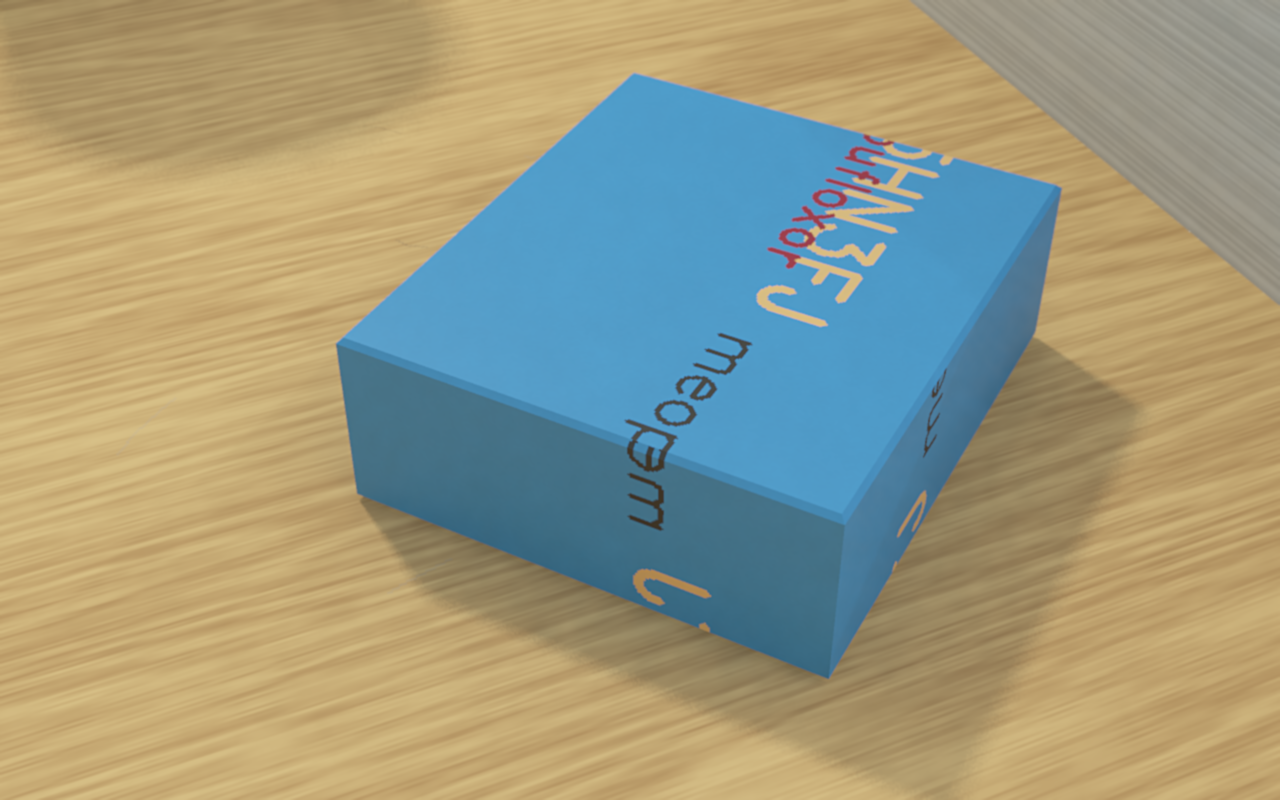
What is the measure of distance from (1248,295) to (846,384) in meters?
0.099

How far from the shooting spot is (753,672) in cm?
22.4

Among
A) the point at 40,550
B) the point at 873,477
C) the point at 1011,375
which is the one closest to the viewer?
the point at 873,477

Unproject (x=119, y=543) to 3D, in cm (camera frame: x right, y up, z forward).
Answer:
(-7.3, -2.0, 24.2)

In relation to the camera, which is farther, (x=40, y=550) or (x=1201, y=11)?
(x=1201, y=11)

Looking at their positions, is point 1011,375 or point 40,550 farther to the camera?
point 1011,375

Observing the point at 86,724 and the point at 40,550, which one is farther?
the point at 40,550

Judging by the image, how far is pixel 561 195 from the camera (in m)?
0.258

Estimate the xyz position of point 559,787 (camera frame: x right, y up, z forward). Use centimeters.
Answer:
(-1.0, -4.7, 21.0)

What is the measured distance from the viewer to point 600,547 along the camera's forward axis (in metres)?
0.229

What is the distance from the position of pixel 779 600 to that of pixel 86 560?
0.318 ft

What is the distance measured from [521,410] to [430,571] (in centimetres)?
3.1

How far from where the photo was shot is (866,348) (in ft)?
0.753

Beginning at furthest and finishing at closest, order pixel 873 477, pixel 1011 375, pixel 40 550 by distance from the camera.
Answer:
pixel 1011 375 → pixel 40 550 → pixel 873 477

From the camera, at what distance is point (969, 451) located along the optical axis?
25.7 cm

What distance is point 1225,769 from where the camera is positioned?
0.212 meters

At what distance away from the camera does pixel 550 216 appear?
0.832ft

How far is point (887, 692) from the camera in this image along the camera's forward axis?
221 mm

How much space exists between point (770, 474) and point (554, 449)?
3.0 cm

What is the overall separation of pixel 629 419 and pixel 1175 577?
0.080 metres

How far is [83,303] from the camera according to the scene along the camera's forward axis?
0.286m

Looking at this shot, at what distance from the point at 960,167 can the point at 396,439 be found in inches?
3.77

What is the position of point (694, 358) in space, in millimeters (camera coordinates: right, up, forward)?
(7, 5, 228)
